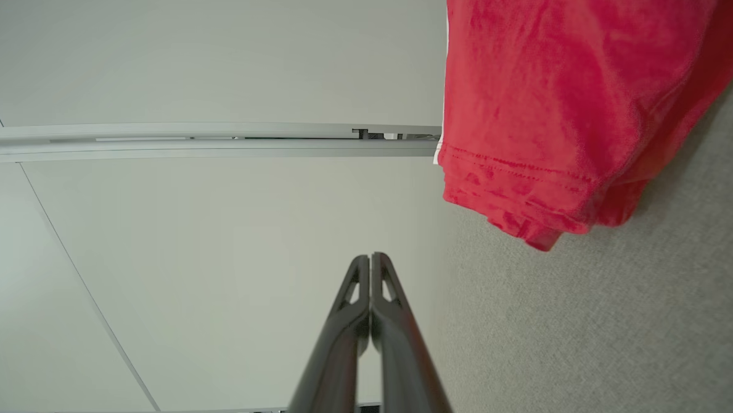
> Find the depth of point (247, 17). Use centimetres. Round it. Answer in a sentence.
From the lens, point (247, 17) is about 58 centimetres away.
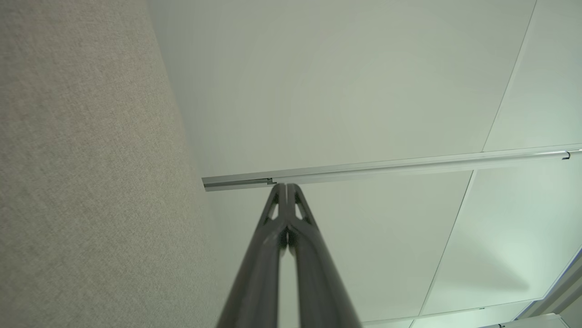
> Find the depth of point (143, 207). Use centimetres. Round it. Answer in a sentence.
From the lens, point (143, 207) is about 23 centimetres away.
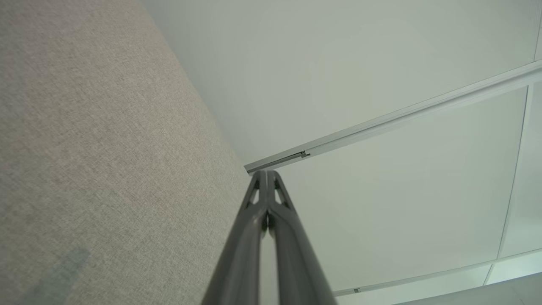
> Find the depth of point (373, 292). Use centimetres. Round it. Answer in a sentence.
From the lens, point (373, 292) is about 126 centimetres away.
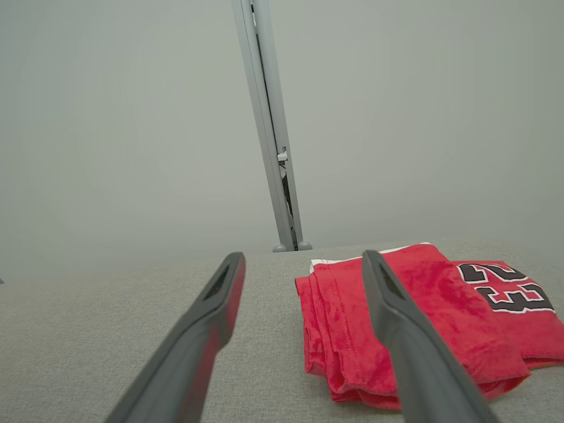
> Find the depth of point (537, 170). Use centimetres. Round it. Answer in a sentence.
From the lens, point (537, 170) is about 66 centimetres away.
